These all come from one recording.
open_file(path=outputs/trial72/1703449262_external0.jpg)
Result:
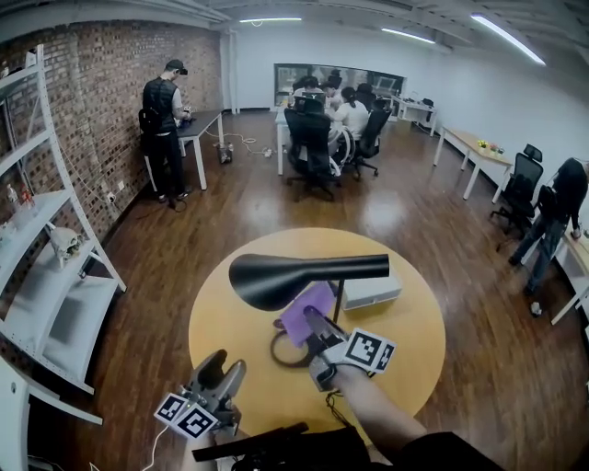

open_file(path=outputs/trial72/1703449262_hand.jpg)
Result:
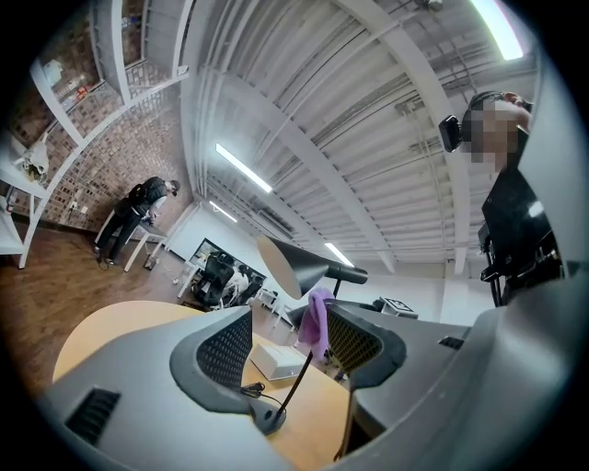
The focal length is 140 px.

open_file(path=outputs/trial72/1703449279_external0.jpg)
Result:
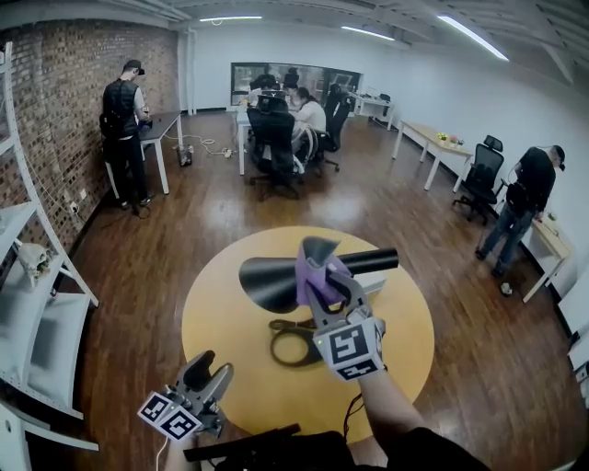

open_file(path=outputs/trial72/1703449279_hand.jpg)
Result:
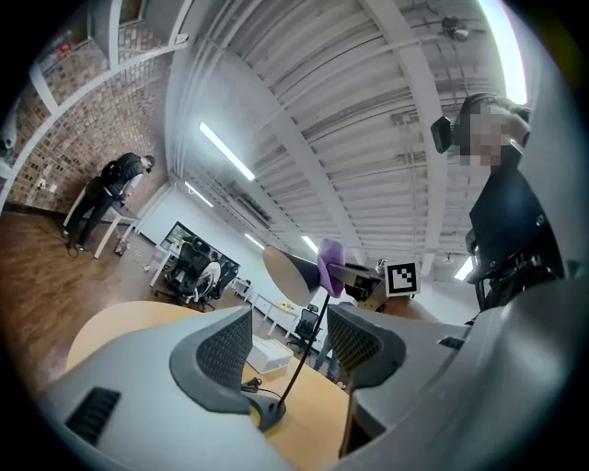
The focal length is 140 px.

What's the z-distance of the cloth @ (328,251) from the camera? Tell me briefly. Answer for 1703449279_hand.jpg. The cloth @ (328,251) lies at roughly 0.33 m from the camera.
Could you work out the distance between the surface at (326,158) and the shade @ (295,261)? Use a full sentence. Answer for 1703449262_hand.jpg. The segment joining the surface at (326,158) and the shade @ (295,261) has a length of 2.14 m.
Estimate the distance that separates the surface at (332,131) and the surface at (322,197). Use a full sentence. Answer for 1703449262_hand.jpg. The direct distance between the surface at (332,131) and the surface at (322,197) works out to 1.31 m.
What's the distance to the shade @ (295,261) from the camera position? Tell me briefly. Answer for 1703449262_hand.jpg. From the lens, the shade @ (295,261) is about 0.23 m away.
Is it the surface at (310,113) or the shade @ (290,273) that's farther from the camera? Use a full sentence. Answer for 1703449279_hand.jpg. Of the two, the surface at (310,113) and the shade @ (290,273), the farther is the surface at (310,113).
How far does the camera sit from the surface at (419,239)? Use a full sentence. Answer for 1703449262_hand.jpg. The surface at (419,239) appears at a camera distance of 2.21 m.
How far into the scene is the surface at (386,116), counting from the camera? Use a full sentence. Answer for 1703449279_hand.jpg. The surface at (386,116) has a depth from the camera of 1.10 m.
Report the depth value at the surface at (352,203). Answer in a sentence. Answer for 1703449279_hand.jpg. The camera's distance to the surface at (352,203) comes out to 2.41 m.
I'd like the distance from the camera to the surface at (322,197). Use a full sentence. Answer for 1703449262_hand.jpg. Measured from the camera, the surface at (322,197) is 2.70 m away.
